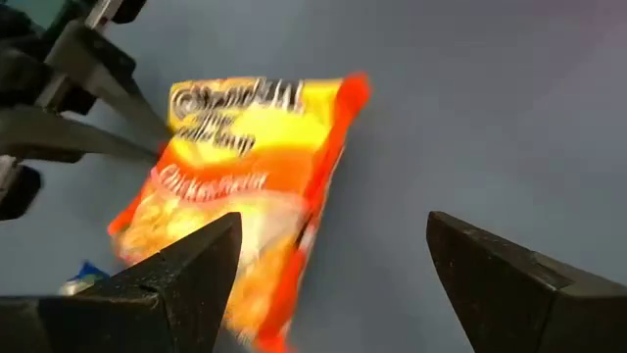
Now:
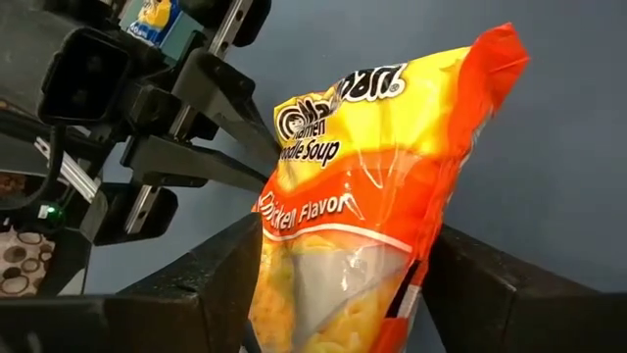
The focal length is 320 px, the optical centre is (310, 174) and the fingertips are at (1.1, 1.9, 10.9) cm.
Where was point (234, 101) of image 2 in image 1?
[119, 77]
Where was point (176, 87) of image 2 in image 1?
[51, 57]
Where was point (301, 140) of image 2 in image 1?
[205, 124]
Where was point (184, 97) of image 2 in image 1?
[61, 68]
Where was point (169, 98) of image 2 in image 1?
[41, 67]
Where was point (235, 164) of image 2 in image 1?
[117, 138]
